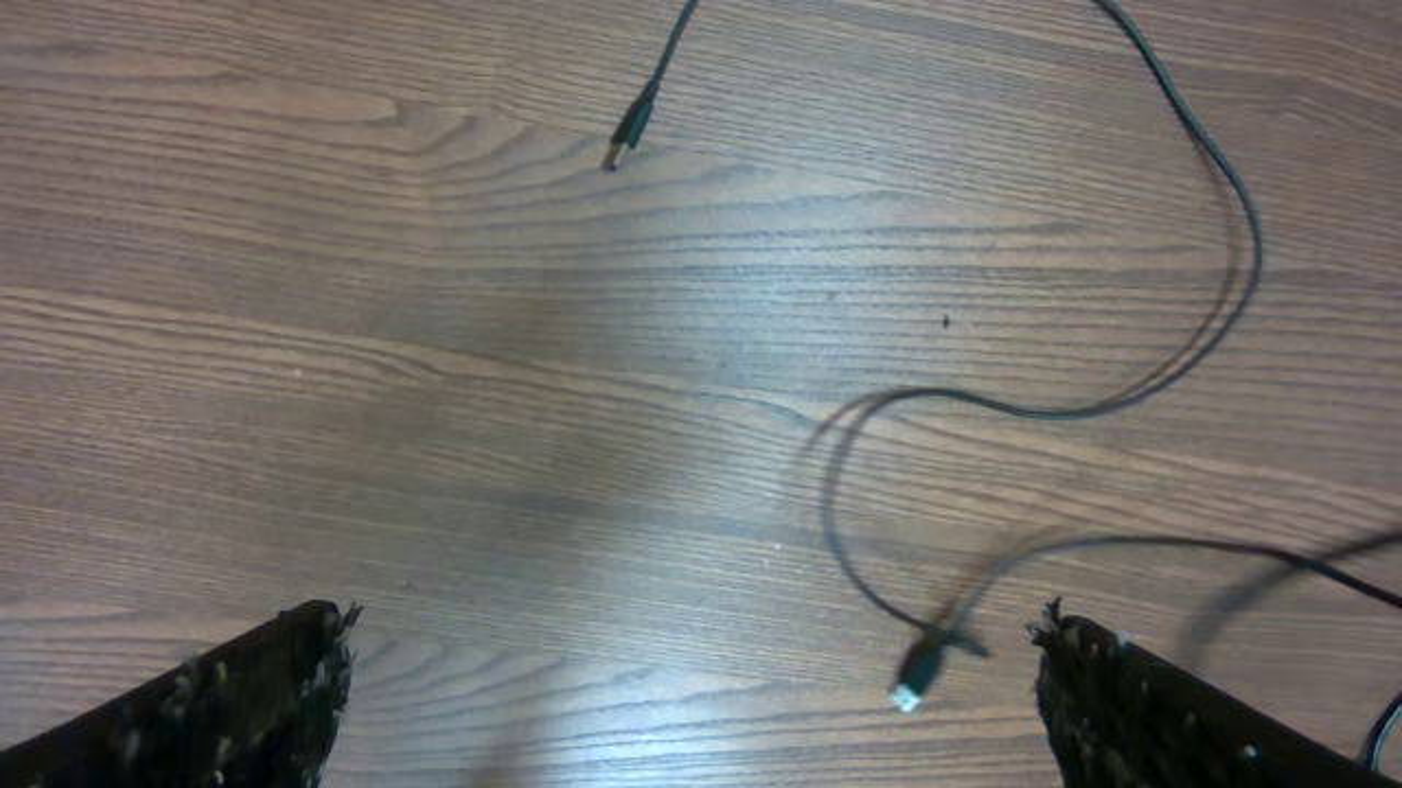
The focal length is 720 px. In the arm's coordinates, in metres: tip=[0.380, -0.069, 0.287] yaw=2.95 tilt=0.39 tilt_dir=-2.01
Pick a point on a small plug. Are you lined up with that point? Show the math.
Small plug: at (640, 112)
Spot straight below the gripper: (646, 415)
Gap right in the image ≈ -0.003 m
Gap up in the image ≈ 0.158 m
Image right, in the arm's axes = (cos(yaw), sin(yaw)) = (cos(2.95), sin(2.95)) = (-0.982, 0.190)
Image up, in the arm's axes = (-sin(yaw), cos(yaw)) = (-0.190, -0.982)
Move = gap right · image right + gap up · image up = -0.003 · (-0.982, 0.190) + 0.158 · (-0.190, -0.982) = (-0.027, -0.156) m
Target = tip + move = (0.380, -0.069) + (-0.027, -0.156) = (0.353, -0.225) m
Distance to move = √((-0.027)² + (-0.156)²) = 0.158 m
Lined up (within 0.02 m)? 0.158 ≥ 0.02, so no
